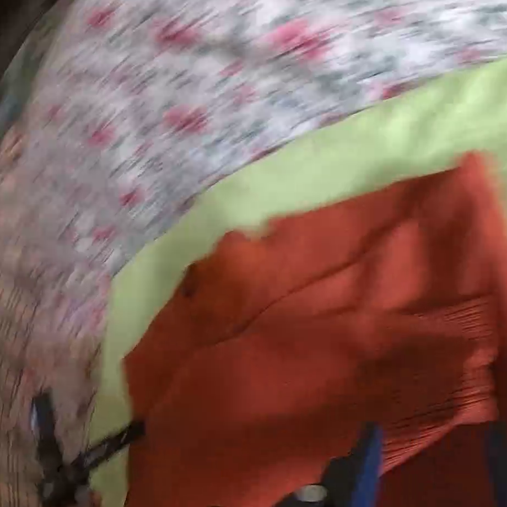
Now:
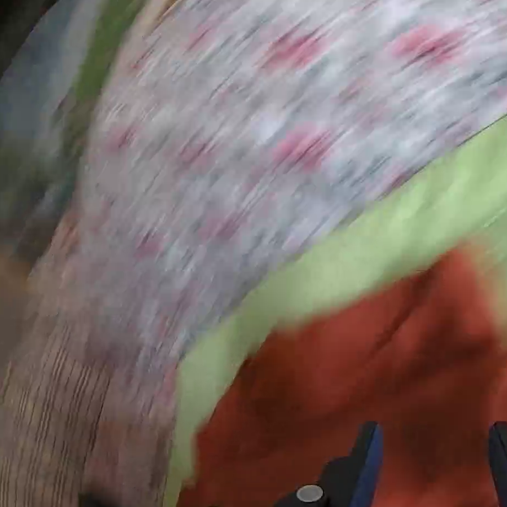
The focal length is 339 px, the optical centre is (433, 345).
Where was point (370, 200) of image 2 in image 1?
[368, 101]
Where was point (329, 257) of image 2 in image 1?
[310, 151]
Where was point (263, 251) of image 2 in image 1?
[233, 143]
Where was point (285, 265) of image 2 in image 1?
[255, 159]
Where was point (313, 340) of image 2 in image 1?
[282, 236]
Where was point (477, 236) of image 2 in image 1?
[488, 150]
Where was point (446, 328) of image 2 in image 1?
[453, 232]
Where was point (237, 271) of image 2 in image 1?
[198, 164]
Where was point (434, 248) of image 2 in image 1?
[435, 155]
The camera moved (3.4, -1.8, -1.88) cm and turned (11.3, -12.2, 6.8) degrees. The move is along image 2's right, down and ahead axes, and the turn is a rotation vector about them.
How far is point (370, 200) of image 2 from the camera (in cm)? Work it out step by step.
Same point in image 1: (368, 101)
Lens distortion: too large to triangulate
Depth ≈ 28.3 cm
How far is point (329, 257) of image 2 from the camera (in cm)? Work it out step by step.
Same point in image 1: (310, 151)
Lens distortion: too large to triangulate
Depth ≈ 30.0 cm
